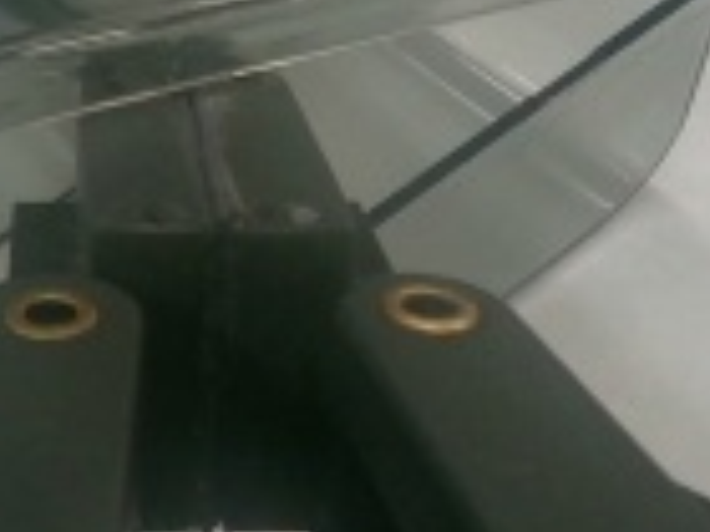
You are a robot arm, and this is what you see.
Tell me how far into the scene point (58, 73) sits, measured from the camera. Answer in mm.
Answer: I'd estimate 89 millimetres.
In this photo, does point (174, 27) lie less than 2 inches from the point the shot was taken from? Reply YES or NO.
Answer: NO
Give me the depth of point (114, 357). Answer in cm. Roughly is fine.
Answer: I'd estimate 7 centimetres.
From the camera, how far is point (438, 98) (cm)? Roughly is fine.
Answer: 19 centimetres from the camera.
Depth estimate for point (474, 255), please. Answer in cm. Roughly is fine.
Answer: Maybe 15 centimetres.
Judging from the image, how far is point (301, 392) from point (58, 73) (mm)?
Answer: That's roughly 33 millimetres.
